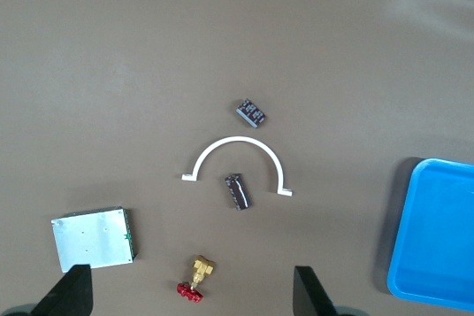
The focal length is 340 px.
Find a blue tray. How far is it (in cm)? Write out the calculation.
Location: (442, 265)
Endpoints: (439, 304), (463, 164)
Apparent size = √((463 − 439)² + (304 − 164)²) = 142 px
Real size ≈ 26.0 cm
Depth = focal length × real size / apparent size = 340 × 26.0 / 142 = 62.3 cm
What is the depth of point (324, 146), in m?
0.63
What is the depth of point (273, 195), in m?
0.64
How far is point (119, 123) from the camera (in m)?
0.62
